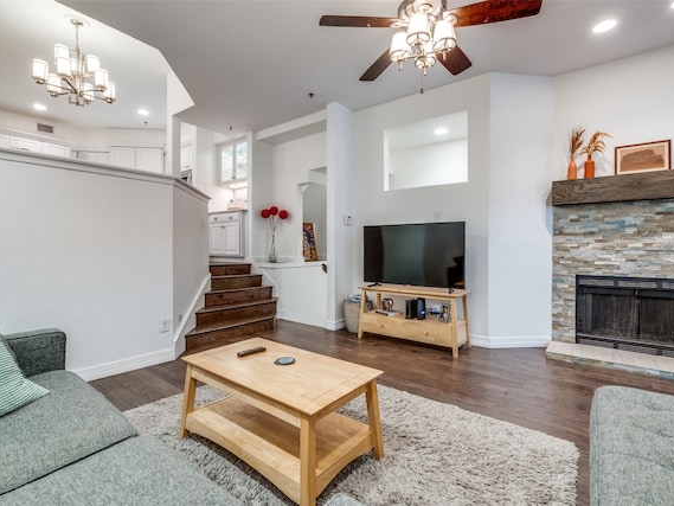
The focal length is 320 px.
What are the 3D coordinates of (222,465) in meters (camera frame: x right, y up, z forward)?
(-0.58, -1.07, 1.61)

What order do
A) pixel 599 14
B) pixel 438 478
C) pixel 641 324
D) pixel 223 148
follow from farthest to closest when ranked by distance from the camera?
1. pixel 223 148
2. pixel 641 324
3. pixel 599 14
4. pixel 438 478

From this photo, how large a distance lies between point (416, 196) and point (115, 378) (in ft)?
11.8

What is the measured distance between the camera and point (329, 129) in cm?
427

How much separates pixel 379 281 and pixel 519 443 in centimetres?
238

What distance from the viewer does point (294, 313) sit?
15.9 feet

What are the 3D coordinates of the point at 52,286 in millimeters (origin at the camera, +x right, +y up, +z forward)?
(-2167, -251, 2431)

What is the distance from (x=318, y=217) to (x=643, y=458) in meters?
5.50

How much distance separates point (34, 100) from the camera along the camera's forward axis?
5.22 metres

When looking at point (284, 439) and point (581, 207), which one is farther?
point (581, 207)

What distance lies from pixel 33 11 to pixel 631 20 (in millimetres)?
5461

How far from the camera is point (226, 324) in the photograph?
3.87 m

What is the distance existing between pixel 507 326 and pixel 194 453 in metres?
3.23

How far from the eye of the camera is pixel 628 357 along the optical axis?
9.52ft

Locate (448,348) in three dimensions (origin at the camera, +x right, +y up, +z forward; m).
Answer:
(1.21, -1.04, 3.44)

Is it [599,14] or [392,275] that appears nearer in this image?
[599,14]

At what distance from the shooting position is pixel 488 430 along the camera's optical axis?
1.89 metres

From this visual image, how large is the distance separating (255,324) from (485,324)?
2.78 m

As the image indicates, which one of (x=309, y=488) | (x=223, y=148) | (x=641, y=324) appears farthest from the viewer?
(x=223, y=148)

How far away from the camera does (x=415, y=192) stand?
158 inches

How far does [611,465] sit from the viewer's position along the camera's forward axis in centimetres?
95

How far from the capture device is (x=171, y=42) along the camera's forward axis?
2979mm

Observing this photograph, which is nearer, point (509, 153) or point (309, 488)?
point (309, 488)
